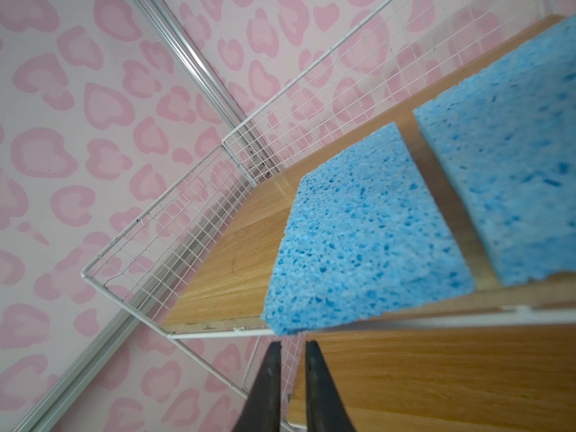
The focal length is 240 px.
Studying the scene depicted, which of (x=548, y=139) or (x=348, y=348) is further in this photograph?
(x=348, y=348)

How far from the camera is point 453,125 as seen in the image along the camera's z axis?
10.7 centimetres

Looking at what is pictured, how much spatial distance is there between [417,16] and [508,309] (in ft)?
1.162

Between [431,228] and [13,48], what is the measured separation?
574 millimetres

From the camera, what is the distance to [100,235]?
0.398 meters

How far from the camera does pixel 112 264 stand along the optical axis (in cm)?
40.3

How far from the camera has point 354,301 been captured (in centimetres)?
8.3

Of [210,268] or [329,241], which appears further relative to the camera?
[210,268]

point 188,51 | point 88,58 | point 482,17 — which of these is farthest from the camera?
point 188,51

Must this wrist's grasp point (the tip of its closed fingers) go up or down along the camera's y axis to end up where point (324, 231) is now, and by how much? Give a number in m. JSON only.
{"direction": "up", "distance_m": 0.044}

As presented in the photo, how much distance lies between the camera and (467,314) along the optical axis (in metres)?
0.074

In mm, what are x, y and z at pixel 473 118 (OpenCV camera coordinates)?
(80, -39, 102)

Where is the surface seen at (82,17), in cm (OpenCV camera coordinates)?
(-34.3, -30.9, 40.9)

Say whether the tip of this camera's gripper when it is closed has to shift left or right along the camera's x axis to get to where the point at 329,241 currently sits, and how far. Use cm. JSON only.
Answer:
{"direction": "right", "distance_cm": 1.8}

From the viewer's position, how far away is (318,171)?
0.176 m

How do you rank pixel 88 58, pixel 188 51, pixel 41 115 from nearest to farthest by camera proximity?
1. pixel 41 115
2. pixel 88 58
3. pixel 188 51

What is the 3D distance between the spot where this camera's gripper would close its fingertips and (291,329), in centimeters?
0.9

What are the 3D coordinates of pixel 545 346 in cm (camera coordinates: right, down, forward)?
(18.4, 8.7, 16.9)

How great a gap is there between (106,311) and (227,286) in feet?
1.140

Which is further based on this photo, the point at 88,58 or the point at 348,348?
the point at 88,58

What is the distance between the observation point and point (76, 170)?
0.387m

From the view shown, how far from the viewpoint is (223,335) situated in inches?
6.00

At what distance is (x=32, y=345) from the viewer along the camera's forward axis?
1.111 feet

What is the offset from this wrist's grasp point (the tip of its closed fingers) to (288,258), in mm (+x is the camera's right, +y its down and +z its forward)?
(0, -31, 25)

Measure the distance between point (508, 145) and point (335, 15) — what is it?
35.7 cm

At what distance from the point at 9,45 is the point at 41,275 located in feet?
1.031

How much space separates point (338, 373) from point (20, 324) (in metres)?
0.426
